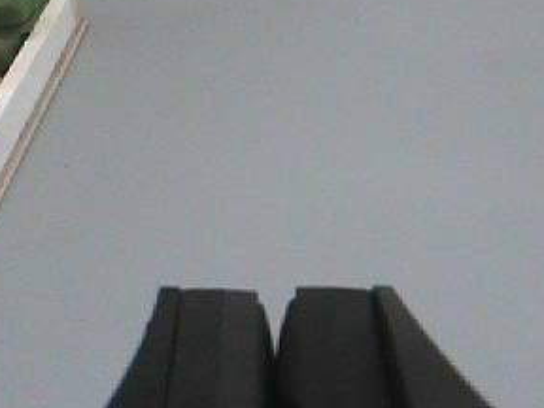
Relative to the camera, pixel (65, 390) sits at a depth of 49 inches.
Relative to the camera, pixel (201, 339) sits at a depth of 5 inches.
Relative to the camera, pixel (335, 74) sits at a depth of 69 inches.
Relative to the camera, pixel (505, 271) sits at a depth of 54 inches.
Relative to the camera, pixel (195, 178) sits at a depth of 60 inches.
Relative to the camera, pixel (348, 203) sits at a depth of 58 inches.
